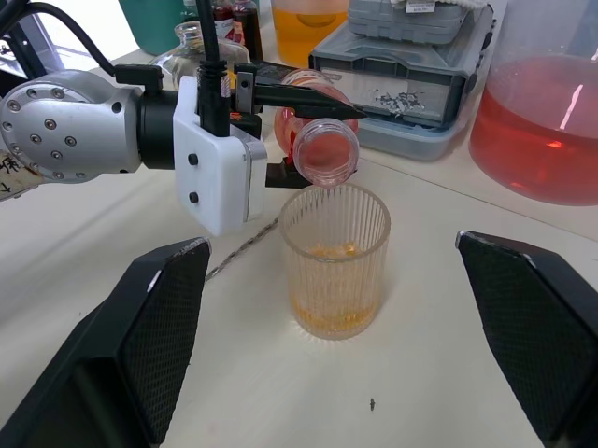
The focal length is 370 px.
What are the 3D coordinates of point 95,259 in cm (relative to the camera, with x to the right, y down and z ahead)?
(-18.2, 3.4, 32.6)

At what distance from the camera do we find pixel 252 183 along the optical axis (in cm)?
16.7

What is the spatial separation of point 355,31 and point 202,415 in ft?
1.325

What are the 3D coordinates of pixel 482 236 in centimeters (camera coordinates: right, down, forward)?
(4.8, 0.4, 9.6)

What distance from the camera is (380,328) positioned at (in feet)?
0.890

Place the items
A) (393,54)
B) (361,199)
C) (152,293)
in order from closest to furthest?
1. (152,293)
2. (361,199)
3. (393,54)

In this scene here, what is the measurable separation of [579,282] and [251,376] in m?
0.222

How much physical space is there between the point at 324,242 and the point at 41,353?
22.2 centimetres

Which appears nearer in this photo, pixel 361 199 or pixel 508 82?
pixel 361 199

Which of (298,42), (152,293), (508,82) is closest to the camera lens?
(152,293)

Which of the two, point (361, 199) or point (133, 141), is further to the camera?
point (361, 199)

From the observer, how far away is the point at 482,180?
0.373 m

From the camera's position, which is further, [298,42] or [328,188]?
[298,42]

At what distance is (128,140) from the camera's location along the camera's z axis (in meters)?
0.199

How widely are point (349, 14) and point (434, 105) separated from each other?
14.2 centimetres

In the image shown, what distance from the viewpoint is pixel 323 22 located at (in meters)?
0.519

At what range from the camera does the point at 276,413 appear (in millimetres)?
233

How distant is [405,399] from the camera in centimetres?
23.5

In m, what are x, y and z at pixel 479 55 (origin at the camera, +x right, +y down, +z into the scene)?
(0.189, -0.174, 0.381)

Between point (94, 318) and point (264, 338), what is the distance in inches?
8.66

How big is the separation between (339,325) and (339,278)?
5.5 cm

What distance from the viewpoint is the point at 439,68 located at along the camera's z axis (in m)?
0.348

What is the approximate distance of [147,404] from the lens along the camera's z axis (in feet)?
0.210
